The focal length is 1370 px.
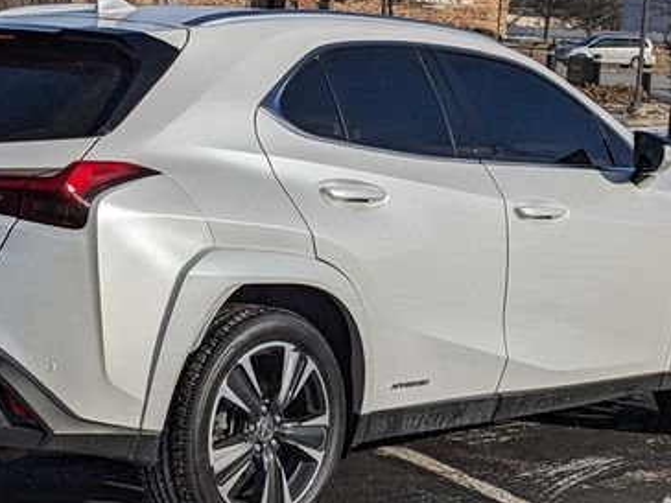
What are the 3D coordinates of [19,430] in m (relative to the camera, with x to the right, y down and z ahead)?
(-0.91, 0.52, 3.93)

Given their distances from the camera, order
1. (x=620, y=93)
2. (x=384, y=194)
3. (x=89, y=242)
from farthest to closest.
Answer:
(x=620, y=93) > (x=384, y=194) > (x=89, y=242)

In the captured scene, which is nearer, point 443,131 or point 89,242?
point 89,242

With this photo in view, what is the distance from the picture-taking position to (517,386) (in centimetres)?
527

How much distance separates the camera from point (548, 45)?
48.9 meters

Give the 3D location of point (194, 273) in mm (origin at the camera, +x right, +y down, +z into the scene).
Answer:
(-419, 66, 4060)

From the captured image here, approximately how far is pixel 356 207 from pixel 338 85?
1.58 feet

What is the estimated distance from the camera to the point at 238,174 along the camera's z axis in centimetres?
429

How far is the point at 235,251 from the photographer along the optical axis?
419cm

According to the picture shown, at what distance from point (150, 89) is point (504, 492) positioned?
2.11m

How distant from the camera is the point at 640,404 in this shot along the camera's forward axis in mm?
6920

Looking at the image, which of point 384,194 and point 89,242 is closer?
point 89,242

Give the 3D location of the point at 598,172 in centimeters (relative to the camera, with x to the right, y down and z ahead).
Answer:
(106, -32, 560)

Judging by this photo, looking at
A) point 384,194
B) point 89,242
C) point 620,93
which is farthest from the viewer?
point 620,93

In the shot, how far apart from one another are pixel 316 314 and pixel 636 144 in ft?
6.15

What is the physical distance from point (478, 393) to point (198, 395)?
4.43 feet

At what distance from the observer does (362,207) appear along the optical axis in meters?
4.59

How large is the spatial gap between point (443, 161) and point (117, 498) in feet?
5.52

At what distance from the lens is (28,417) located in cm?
393

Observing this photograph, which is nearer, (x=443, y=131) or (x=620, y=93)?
(x=443, y=131)

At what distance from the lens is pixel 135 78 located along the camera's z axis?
4.25 metres

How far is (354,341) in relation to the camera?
4.60 m

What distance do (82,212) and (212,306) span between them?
0.51 metres
